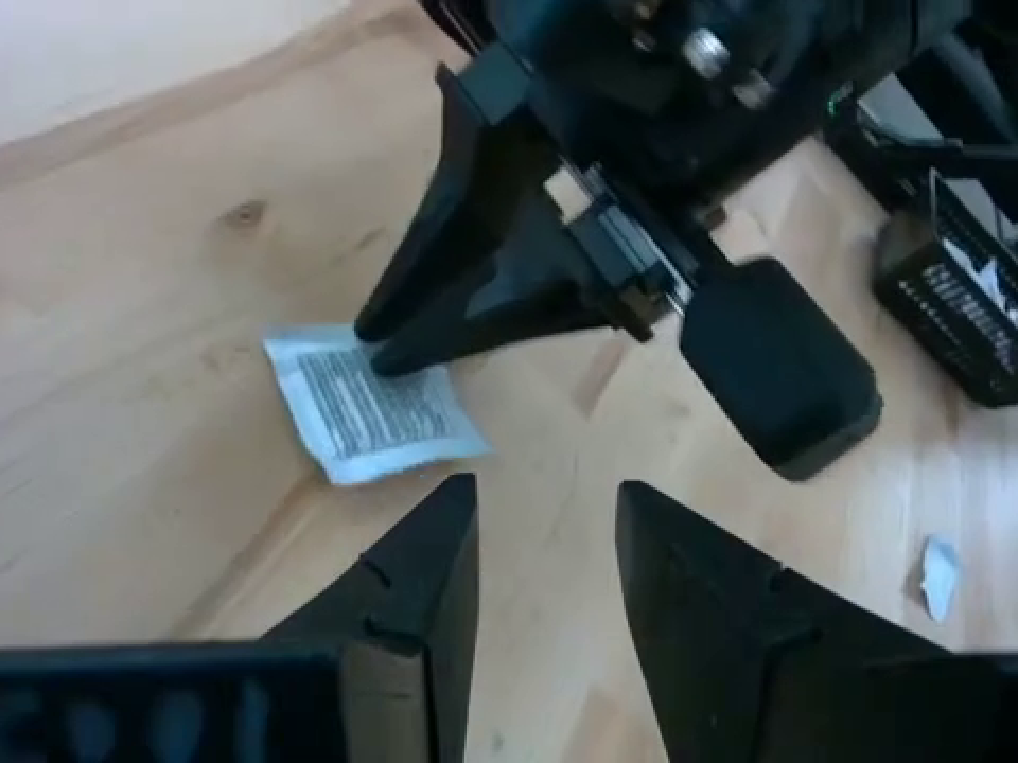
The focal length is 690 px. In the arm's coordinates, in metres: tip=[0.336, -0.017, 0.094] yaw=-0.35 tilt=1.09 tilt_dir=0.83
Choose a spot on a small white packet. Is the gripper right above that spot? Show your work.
Small white packet: pixel (382, 424)
Going straight down, the gripper lands at: (327, 631)
Error right in the image ≈ 0.005 m
Error up in the image ≈ 0.058 m
Image right, in the arm's axes = (cos(yaw), sin(yaw)) = (cos(-0.35), sin(-0.35)) = (0.939, -0.343)
Image up, in the arm's axes = (-sin(yaw), cos(yaw)) = (0.343, 0.939)
Move = error right × image right + error up × image up = 0.005 × (0.939, -0.343) + 0.058 × (0.343, 0.939) = (0.025, 0.053) m
Goal = tip + move = (0.336, -0.017) + (0.025, 0.053) = (0.361, 0.036) m
Length of the move = √(0.025² + 0.053²) = 0.059 m
Lined up (within 0.02 m)? 0.059 ≥ 0.02, so no
